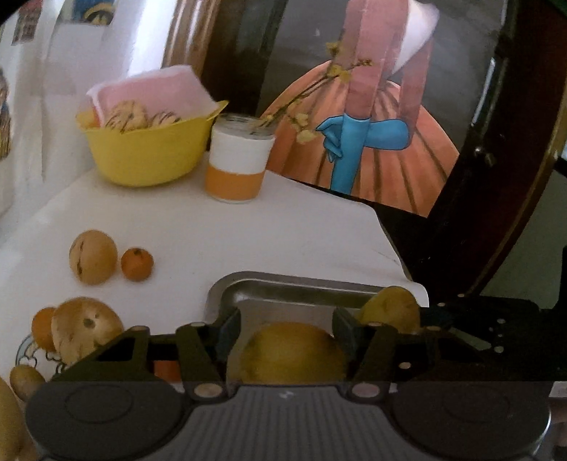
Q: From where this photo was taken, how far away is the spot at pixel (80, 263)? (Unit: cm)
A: 16.4
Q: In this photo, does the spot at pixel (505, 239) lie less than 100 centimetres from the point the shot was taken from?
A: yes
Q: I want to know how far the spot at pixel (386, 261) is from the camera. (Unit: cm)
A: 33.0
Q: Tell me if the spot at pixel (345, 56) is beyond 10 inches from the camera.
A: yes
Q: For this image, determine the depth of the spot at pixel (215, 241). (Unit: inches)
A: 10.8
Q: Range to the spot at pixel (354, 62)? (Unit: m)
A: 0.546
